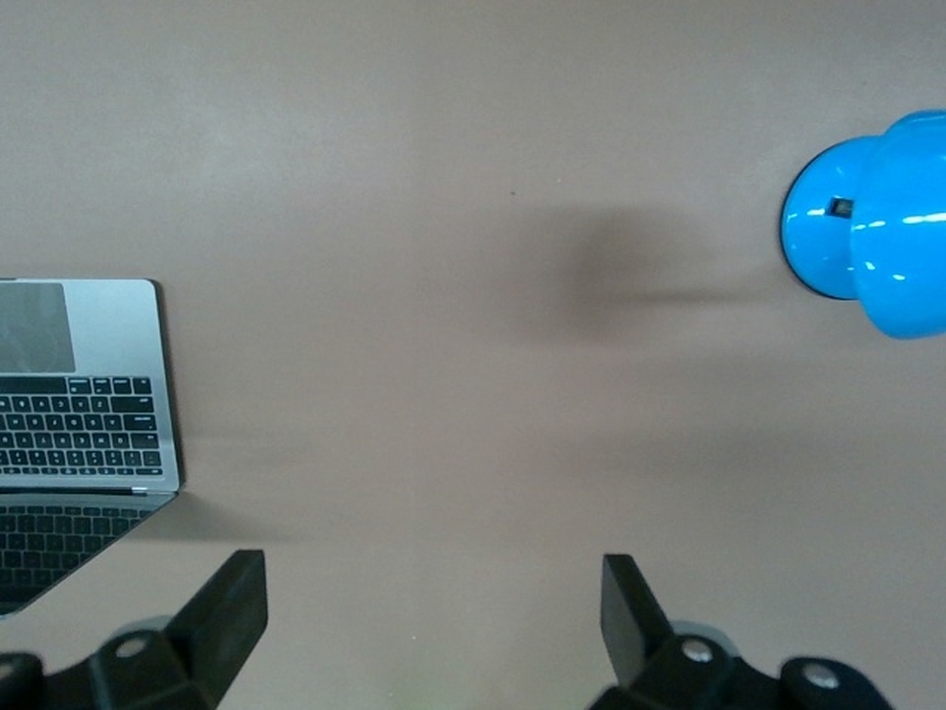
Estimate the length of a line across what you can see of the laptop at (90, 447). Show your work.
Actual size ≈ 24.6 cm
Edge pixels: (90, 280), (90, 558)
Size in pixels = 558 - 280 = 278 px
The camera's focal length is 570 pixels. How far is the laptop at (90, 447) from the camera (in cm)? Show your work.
Depth = focal length · actual size / size in pixels = 570 · 24.6 / 278 = 50.4 cm
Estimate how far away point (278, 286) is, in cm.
52.7
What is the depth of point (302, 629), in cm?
60.4
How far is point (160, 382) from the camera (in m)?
0.54
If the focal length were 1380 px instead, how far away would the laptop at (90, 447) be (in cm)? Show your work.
Depth = focal length · actual size / size in pixels = 1380 · 24.6 / 278 = 122.1 cm
